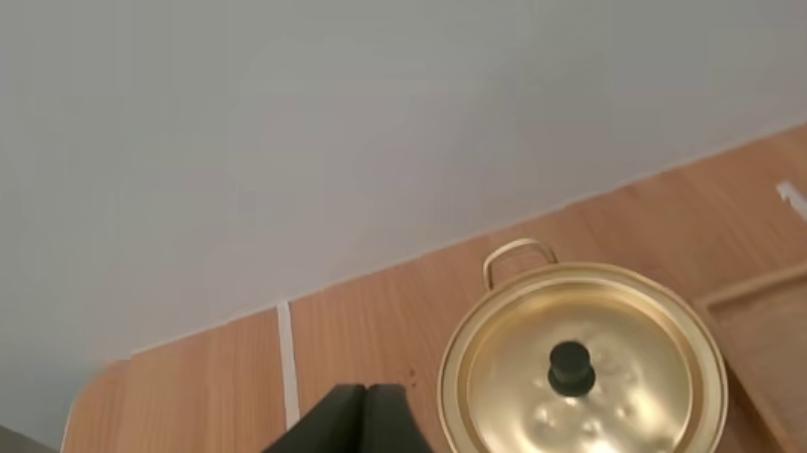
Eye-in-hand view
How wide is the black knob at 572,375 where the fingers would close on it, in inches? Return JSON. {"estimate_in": 0.9}
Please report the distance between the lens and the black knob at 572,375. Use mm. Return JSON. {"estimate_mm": 332}
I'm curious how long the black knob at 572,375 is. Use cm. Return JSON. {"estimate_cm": 3.3}
